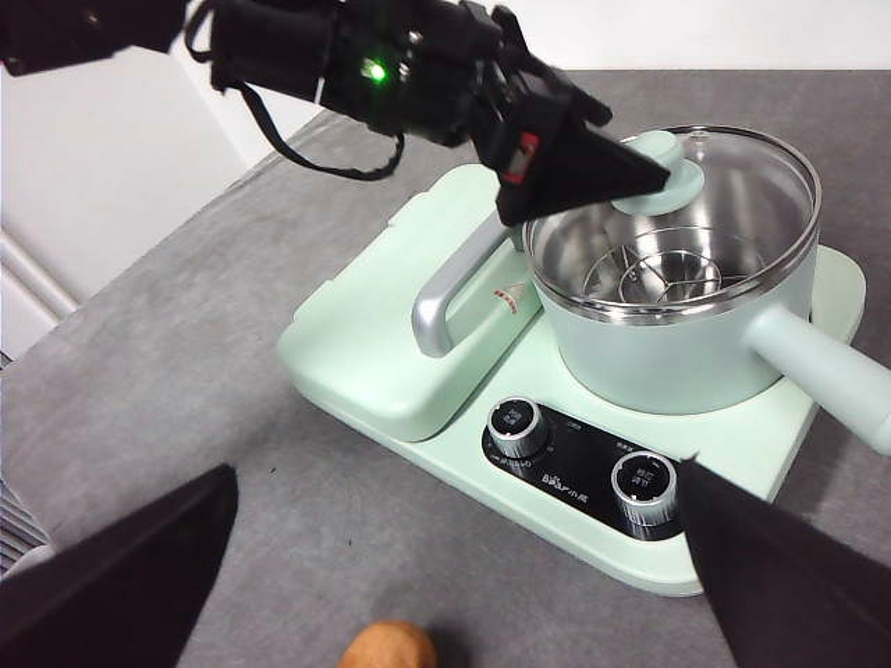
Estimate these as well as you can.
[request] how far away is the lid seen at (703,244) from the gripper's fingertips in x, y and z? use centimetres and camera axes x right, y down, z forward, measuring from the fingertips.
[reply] (15.0, -8.4, 26.3)
